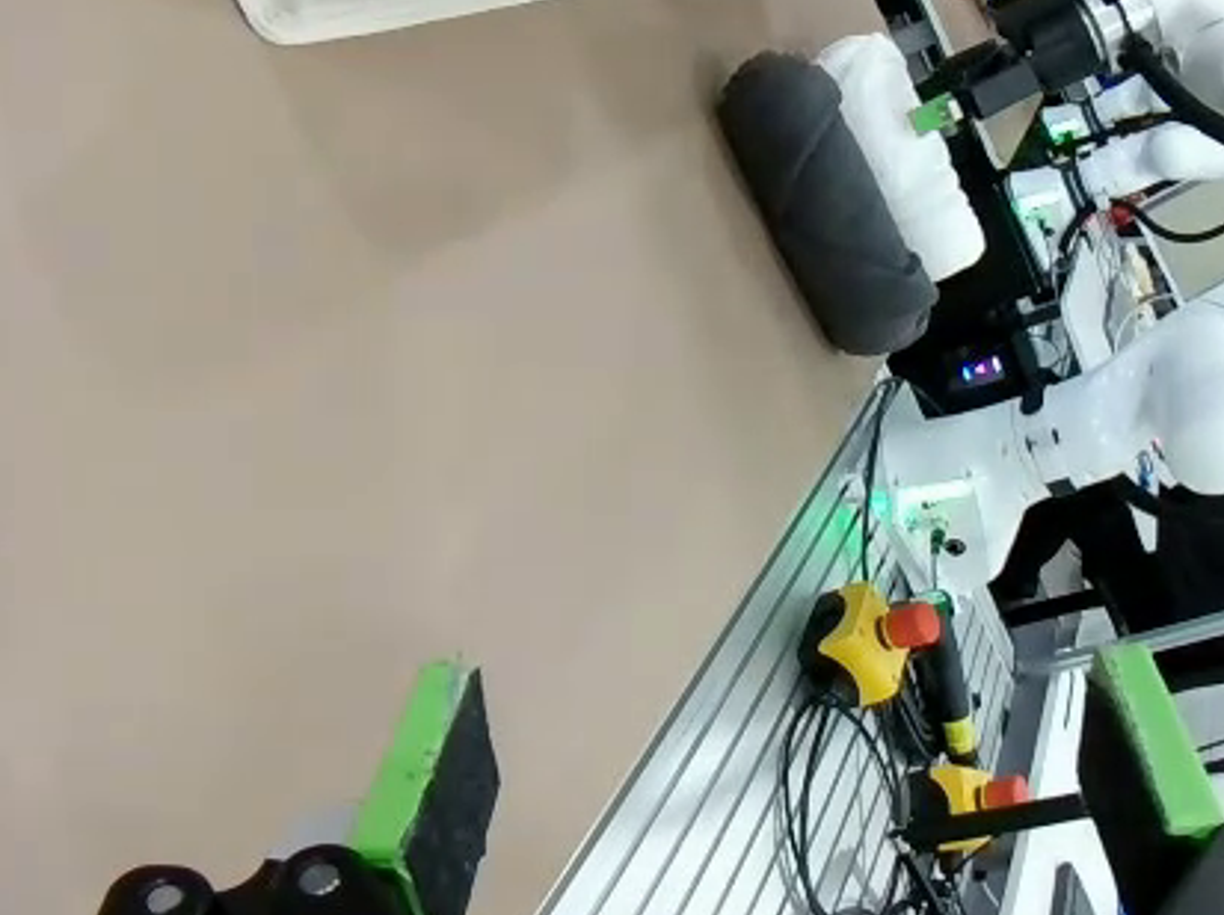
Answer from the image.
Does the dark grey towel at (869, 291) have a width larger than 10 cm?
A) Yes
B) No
B) No
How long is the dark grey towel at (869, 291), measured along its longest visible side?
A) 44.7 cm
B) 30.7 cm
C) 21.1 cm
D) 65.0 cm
C) 21.1 cm
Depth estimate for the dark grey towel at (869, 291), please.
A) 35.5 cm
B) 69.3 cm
B) 69.3 cm
